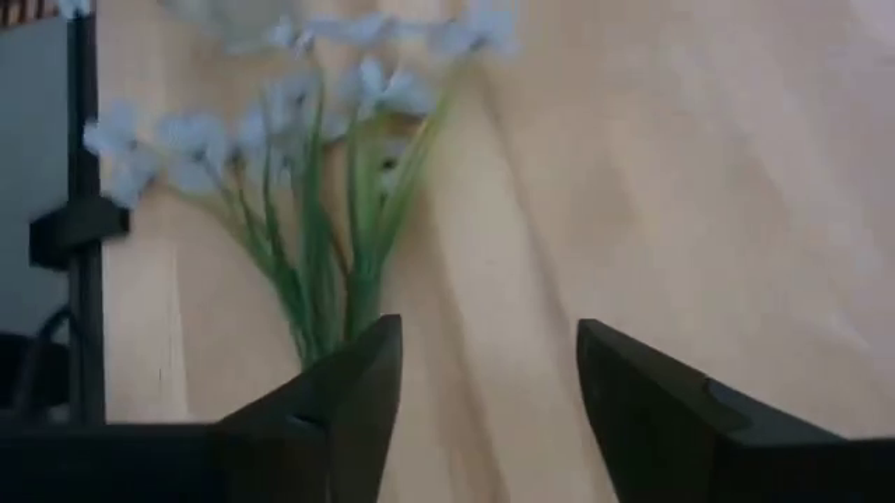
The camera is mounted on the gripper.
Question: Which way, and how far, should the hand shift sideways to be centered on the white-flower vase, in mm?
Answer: left by 139

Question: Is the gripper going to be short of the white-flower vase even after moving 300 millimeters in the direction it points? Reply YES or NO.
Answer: NO

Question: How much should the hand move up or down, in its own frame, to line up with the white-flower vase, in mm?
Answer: up by 92

